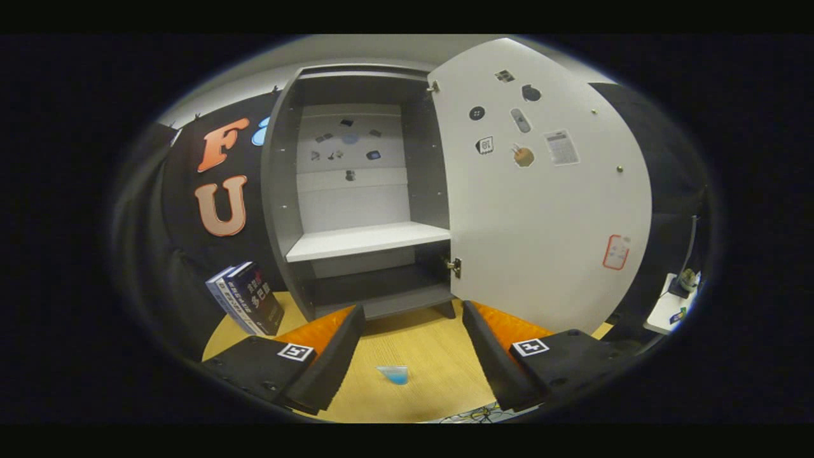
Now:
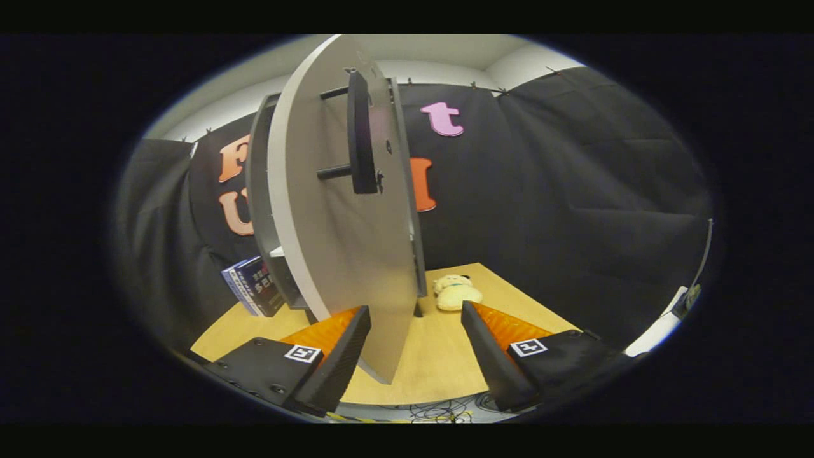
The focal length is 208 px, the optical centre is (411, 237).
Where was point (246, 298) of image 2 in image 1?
[240, 314]
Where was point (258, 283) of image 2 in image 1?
[254, 295]
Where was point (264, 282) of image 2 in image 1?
[259, 293]
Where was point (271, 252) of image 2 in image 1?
[287, 255]
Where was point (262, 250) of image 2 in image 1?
[278, 253]
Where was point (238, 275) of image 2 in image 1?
[228, 287]
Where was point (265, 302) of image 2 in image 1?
[264, 318]
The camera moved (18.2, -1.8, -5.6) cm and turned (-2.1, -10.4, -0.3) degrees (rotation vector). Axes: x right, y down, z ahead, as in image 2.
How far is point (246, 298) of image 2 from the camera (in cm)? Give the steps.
Same point in image 1: (240, 314)
Lens distortion: too large to triangulate
Depth by eye ~ 51.5 cm
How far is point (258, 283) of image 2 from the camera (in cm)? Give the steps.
Same point in image 1: (254, 295)
Lens distortion: too large to triangulate
Depth by eye ~ 56.1 cm
